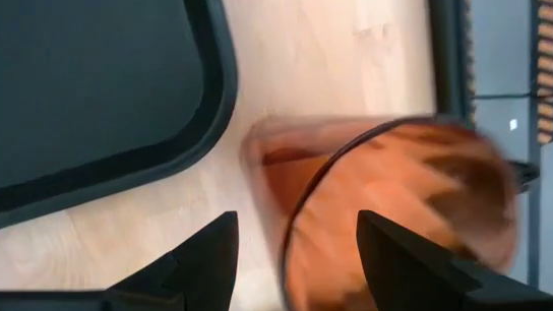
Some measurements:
viewer distance to pixel (235, 239) (cm) = 9.4
pixel (56, 295) depth from viewpoint (cm) = 3.4
pixel (34, 249) z-depth (cm) = 21.5
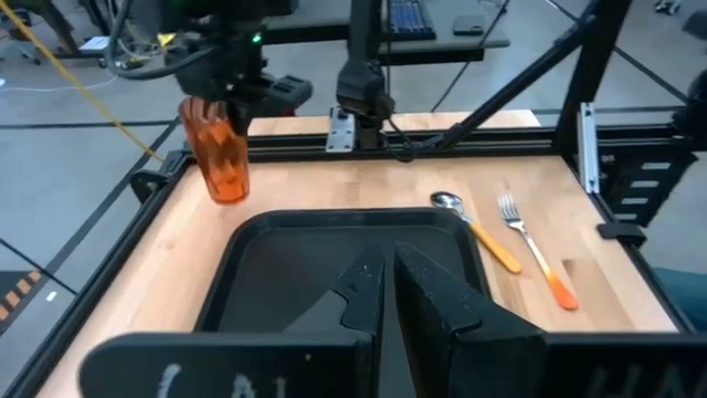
viewer distance to pixel (467, 102) (cm) = 259.2
pixel (524, 306) depth from viewpoint (cm) = 43.4
pixel (227, 50) z-depth (cm) = 37.9
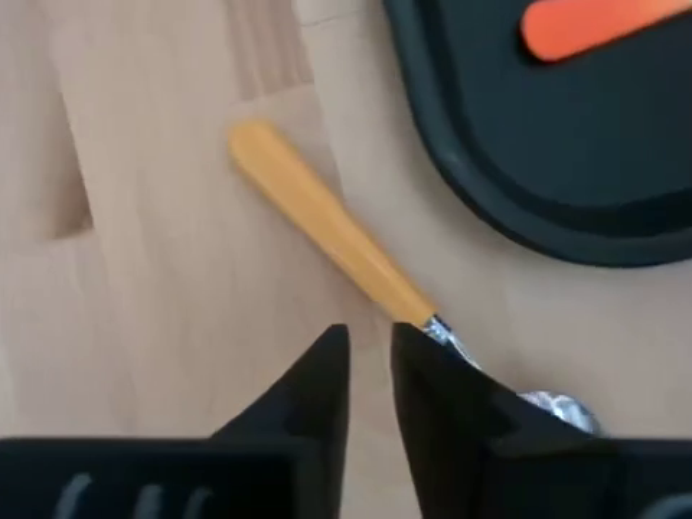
viewer distance to pixel (271, 280) (cm) = 17.0
pixel (313, 111) depth from viewpoint (cm) = 17.0
pixel (150, 486) z-depth (cm) = 3.5
